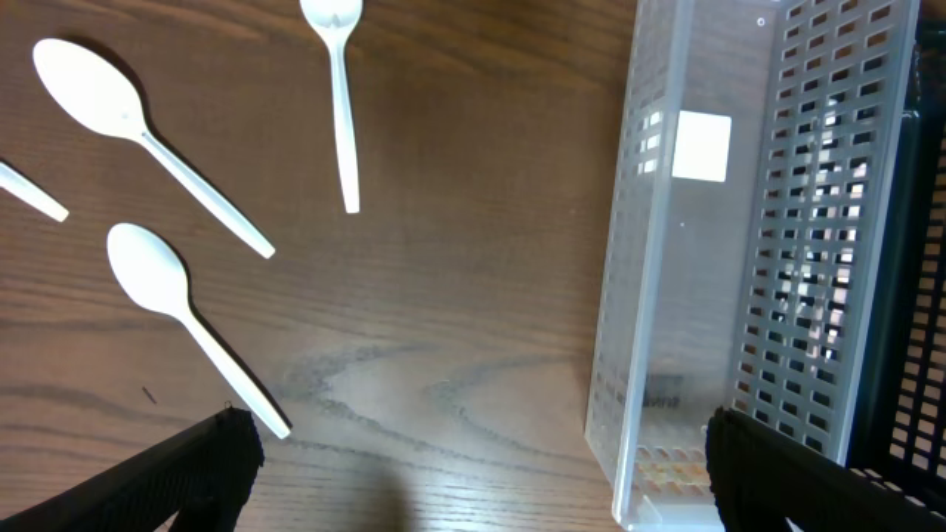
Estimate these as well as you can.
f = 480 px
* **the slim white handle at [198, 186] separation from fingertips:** 27.7 cm
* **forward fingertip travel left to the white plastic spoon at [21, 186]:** 20.5 cm
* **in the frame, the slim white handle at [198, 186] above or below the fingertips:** above
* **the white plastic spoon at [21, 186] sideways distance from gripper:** left by 27.2 cm
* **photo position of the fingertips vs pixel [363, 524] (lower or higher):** higher
